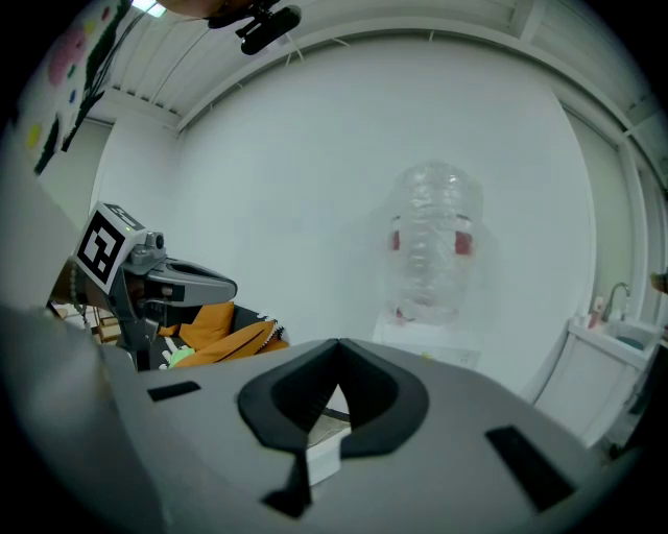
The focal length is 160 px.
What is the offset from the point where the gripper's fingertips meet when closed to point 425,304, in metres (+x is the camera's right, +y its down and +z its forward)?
(0.244, 0.056, 0.284)

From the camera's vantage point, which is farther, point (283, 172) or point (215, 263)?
point (215, 263)

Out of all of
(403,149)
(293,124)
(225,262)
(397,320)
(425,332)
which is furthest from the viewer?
(225,262)

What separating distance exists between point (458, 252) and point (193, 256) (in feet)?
5.88

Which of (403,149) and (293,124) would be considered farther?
(293,124)

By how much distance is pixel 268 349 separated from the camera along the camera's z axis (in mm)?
714

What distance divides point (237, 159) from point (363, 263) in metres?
1.17

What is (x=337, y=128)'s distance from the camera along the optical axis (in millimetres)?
665

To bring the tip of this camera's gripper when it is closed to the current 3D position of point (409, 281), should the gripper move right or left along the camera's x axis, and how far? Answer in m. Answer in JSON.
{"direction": "right", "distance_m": 0.199}

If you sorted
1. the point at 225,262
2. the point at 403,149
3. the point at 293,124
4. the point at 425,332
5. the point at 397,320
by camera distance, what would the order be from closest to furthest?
the point at 425,332, the point at 397,320, the point at 403,149, the point at 293,124, the point at 225,262

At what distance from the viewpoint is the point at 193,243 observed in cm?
112.8

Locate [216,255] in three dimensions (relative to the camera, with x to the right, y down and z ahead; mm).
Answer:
(-894, -65, 992)

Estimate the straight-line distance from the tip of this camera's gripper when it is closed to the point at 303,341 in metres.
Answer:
0.79

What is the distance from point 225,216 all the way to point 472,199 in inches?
51.53

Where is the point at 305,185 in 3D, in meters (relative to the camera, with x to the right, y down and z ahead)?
(-0.165, -0.395, 0.733)

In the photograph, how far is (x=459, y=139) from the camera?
486 millimetres

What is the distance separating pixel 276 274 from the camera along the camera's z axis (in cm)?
81.2

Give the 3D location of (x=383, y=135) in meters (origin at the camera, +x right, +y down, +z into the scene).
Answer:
(0.209, -0.596, 0.595)

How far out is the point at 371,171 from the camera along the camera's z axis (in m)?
0.63

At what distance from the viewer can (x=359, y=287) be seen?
2.195 feet

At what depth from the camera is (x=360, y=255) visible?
0.66 meters

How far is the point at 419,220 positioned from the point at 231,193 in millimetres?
1170

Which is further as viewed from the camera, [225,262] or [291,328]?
[225,262]

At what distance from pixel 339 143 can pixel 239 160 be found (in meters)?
0.77

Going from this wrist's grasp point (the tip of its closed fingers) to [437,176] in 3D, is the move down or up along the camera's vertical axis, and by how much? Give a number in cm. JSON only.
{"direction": "up", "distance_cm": 28.6}

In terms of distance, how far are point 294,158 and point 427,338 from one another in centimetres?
98.5

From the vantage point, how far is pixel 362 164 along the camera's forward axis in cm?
63.7
